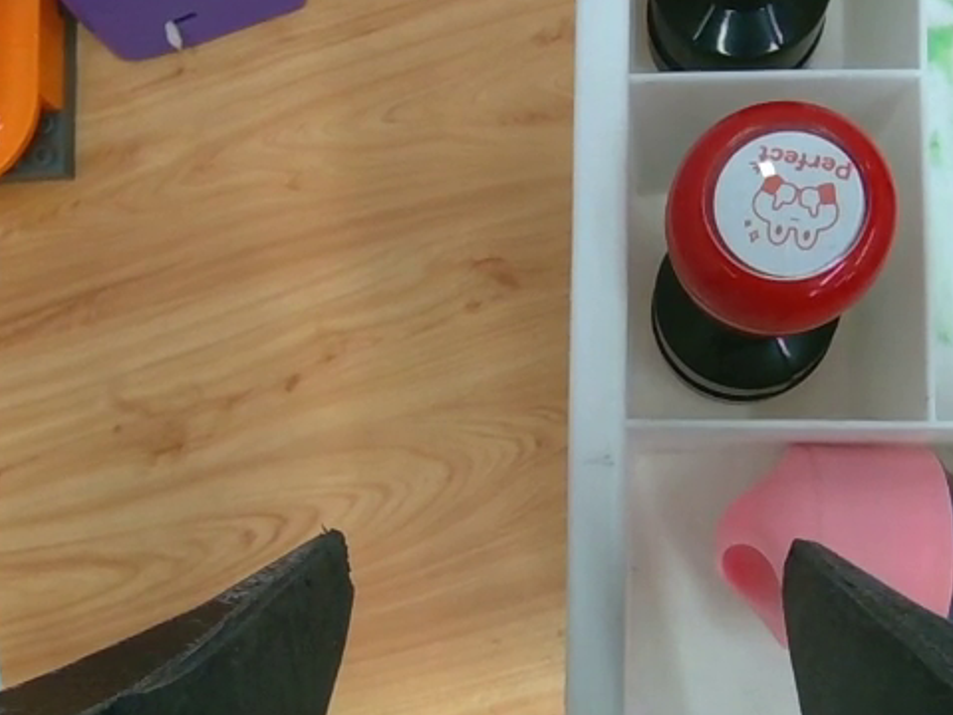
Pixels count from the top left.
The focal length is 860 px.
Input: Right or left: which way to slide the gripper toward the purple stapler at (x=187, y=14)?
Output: Left.
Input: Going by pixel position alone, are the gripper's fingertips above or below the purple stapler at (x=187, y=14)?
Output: Below.
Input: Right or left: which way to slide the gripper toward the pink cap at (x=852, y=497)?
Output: Right.
